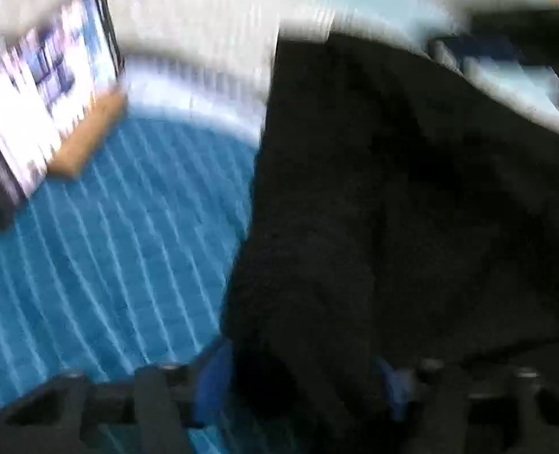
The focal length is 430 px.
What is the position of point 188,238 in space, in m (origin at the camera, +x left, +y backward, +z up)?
(0.038, -0.174, -0.005)

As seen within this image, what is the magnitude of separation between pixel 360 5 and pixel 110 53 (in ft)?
1.058

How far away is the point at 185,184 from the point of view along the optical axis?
193 mm

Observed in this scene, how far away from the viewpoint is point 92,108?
204 millimetres

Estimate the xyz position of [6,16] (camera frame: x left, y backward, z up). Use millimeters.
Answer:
(215, -254, 166)

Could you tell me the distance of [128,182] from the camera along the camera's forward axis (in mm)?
186

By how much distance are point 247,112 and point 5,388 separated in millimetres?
185

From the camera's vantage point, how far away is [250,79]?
258mm

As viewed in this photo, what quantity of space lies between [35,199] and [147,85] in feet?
0.325

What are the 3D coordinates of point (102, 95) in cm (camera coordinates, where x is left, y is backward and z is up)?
(9.7, -21.1, 7.2)

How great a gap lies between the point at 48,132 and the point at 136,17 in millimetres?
151

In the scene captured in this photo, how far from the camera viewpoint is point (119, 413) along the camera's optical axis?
8.2 centimetres

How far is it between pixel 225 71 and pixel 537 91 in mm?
421

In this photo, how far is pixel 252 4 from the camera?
1.126 feet

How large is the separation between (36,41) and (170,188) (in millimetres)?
95

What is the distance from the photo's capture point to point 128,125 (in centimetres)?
21.0

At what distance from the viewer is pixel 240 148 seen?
217mm

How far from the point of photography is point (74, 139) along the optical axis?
18.8 cm
